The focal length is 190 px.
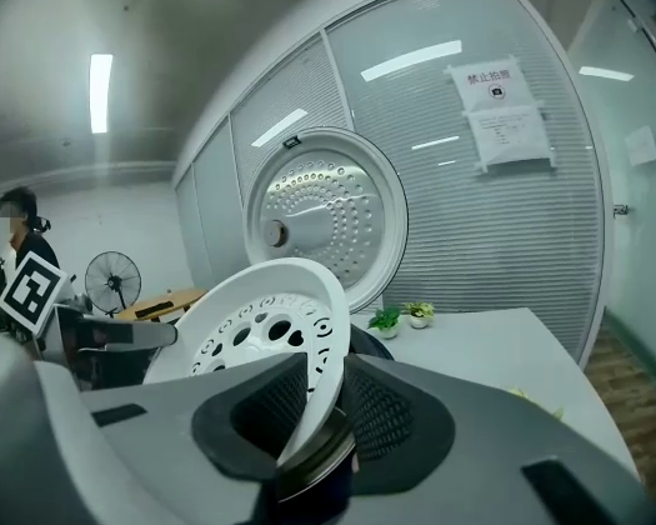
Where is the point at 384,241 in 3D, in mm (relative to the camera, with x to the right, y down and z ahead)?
(66, -24, 218)

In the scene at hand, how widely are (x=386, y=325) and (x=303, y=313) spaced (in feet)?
1.362

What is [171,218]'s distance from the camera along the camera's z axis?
2.556 meters

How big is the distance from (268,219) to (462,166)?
0.799 m

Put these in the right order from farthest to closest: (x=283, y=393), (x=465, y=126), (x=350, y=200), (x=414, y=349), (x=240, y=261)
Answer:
(x=240, y=261), (x=465, y=126), (x=414, y=349), (x=350, y=200), (x=283, y=393)

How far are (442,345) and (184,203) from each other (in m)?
3.311

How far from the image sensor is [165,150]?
219.9 cm

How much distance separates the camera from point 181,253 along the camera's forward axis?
8.811 feet

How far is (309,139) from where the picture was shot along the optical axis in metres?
0.232

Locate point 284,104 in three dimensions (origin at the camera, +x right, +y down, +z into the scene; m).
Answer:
(-0.282, -1.052, 1.015)

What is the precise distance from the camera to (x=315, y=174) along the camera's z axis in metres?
0.249

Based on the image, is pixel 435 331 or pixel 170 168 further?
pixel 170 168

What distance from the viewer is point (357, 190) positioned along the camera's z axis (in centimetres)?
22.6

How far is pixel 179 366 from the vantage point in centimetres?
15.9

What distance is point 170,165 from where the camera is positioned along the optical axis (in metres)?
2.289

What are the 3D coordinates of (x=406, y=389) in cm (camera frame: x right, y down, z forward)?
(3.3, 5.3, 6.7)

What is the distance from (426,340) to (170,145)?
3.836m

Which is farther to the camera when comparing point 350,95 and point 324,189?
point 350,95

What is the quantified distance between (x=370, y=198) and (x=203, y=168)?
239.4 cm

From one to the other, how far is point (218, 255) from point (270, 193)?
6.693 feet

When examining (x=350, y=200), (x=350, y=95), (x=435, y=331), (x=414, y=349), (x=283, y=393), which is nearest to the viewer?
(x=283, y=393)

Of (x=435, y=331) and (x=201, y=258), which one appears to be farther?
(x=201, y=258)

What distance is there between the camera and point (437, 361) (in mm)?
378
